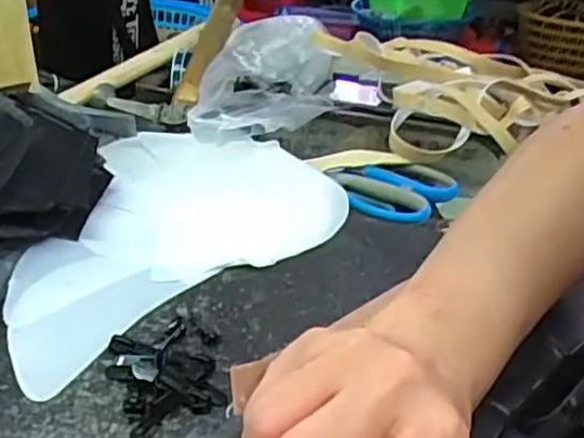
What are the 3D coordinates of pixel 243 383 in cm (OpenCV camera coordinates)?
(-1.6, 5.6, 22.7)

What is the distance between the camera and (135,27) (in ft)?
2.290

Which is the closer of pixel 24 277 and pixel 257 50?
pixel 24 277

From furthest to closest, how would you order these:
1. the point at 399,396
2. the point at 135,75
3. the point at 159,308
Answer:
the point at 135,75 > the point at 159,308 > the point at 399,396

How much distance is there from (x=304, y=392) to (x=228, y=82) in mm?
385

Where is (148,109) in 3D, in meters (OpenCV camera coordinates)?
(-0.124, -0.095, 0.579)

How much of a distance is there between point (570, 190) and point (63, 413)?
0.267 meters

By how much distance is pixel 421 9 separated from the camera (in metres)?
2.321

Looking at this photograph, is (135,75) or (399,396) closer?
(399,396)

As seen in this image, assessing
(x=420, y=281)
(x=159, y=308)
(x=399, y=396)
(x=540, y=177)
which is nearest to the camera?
(x=399, y=396)

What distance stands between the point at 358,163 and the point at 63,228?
25.2 centimetres

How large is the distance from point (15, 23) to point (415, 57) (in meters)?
0.369

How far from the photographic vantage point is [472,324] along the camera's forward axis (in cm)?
27.2

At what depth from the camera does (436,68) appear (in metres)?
0.640

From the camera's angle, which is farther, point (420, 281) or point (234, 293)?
point (234, 293)

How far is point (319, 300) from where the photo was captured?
0.399 meters

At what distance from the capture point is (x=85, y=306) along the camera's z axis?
1.244 feet

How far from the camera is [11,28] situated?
46.2 cm

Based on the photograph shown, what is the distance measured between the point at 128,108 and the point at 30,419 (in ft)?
1.112

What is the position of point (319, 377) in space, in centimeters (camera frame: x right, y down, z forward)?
(0.9, 4.9, 20.7)

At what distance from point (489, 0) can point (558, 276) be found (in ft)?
8.146

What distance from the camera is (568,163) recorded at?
0.339 m

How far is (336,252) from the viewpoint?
1.467 feet
